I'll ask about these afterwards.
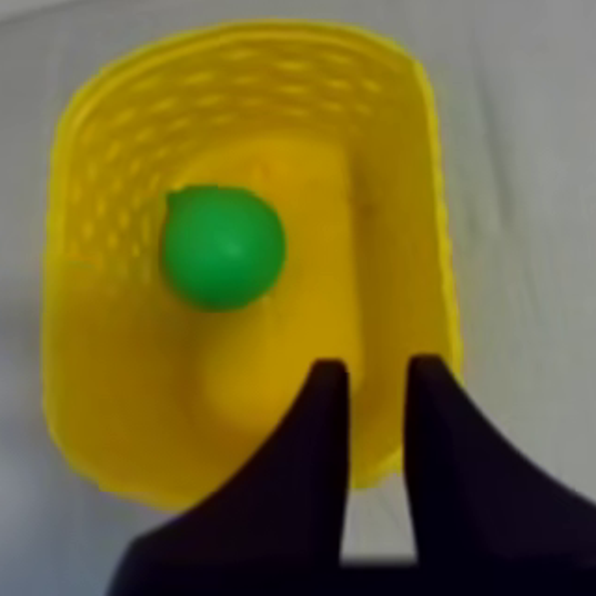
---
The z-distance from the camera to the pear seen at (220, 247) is 367 millimeters.
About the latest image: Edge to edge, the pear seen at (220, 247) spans 65 millimeters.
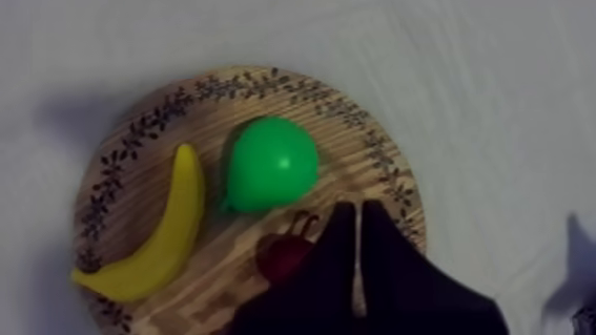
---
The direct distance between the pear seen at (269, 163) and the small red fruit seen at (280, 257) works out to 80 millimeters.
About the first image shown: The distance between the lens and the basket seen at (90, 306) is 341 millimeters.
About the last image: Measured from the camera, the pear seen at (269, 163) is 302 millimeters away.
